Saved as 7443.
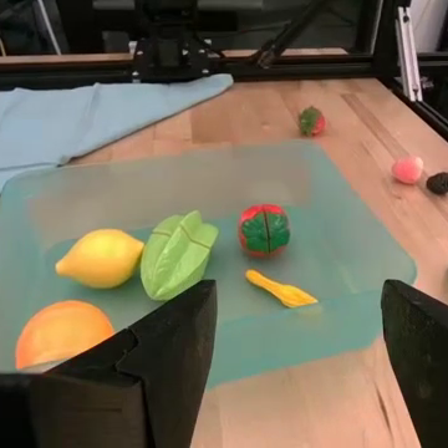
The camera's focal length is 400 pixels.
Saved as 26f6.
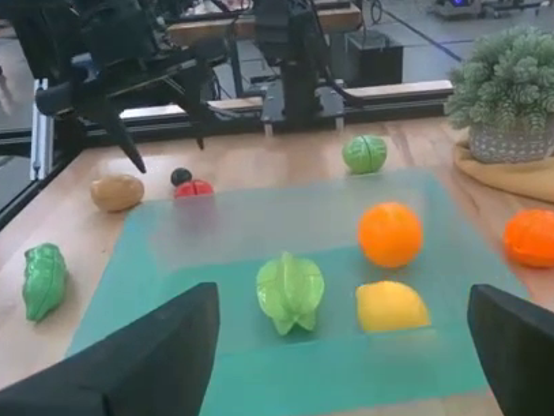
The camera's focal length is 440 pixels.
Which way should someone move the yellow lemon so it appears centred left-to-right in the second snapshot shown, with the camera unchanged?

left

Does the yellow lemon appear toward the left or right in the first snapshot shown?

left

